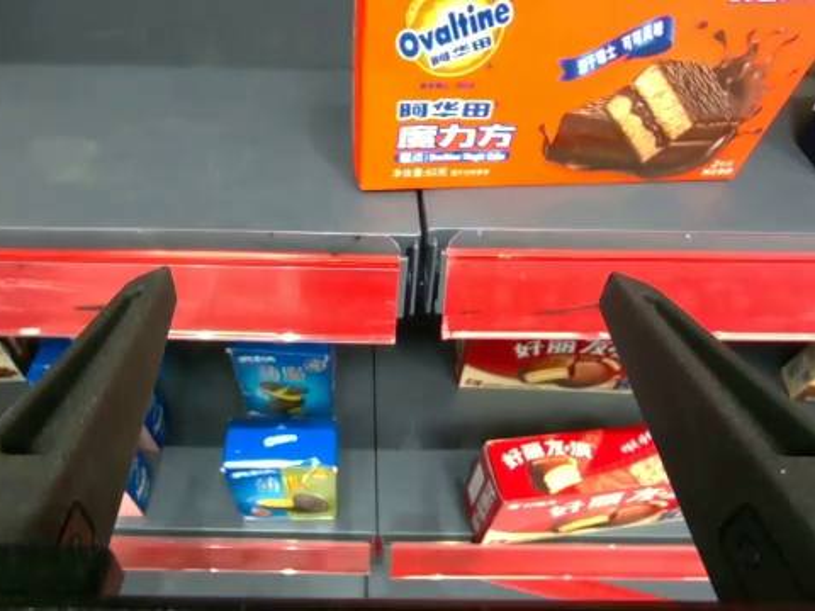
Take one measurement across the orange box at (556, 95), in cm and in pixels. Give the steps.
Real size ≈ 17.6 cm
Endpoints: (355, 95), (788, 95)
Size in the image = 788 − 355 = 433 px
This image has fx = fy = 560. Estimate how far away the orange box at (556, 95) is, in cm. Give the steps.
Depth = focal length × real size ÷ size in the image = 560 × 17.6 ÷ 433 = 22.8 cm
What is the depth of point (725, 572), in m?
0.08
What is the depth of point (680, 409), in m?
0.10
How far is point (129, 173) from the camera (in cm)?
26.2
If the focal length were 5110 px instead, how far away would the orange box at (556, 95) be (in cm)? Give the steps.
Depth = focal length × real size ÷ size in the image = 5110 × 17.6 ÷ 433 = 207.7 cm
